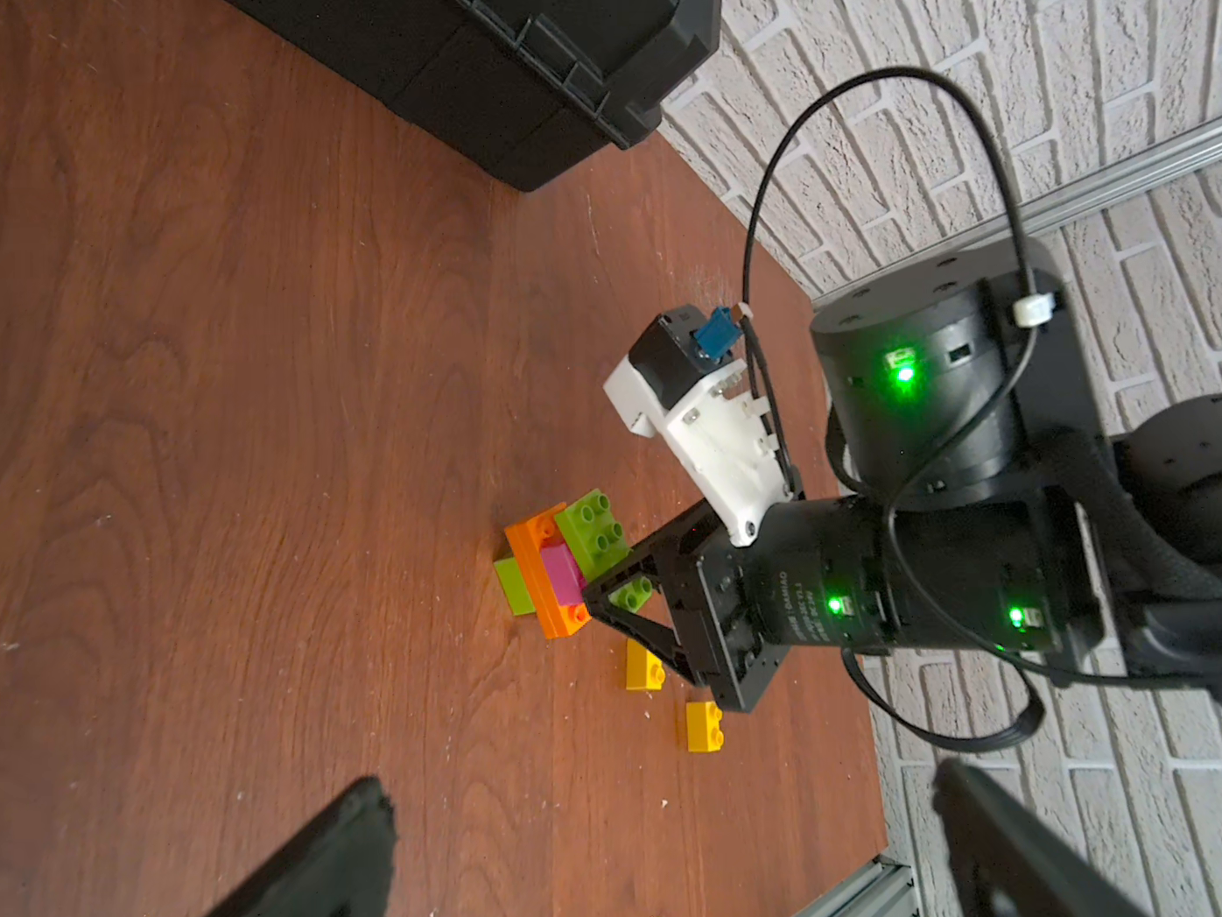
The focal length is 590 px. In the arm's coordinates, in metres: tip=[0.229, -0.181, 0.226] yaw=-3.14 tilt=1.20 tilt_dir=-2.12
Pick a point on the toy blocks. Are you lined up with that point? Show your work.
Toy blocks: at (572, 550)
Where the gripper would land if it went straight down: (189, 772)
Error right in the image ≈ 0.123 m
Error up in the image ≈ 0.098 m
Image right, in the arm's axes = (cos(yaw), sin(yaw)) = (cos(-3.14), sin(-3.14)) = (-1.000, -0.002)
Image up, in the arm's axes = (-sin(yaw), cos(yaw)) = (0.002, -1.000)
Move = error right × image right + error up × image up = 0.123 × (-1.000, -0.002) + 0.098 × (0.002, -1.000) = (-0.123, -0.098) m
New position = tip + move = (0.229, -0.181) + (-0.123, -0.098) = (0.106, -0.279) m
Length of the move = √((-0.123)² + (-0.098)²) = 0.157 m
Lined up (within 0.02 m)? 0.157 ≥ 0.02, so no
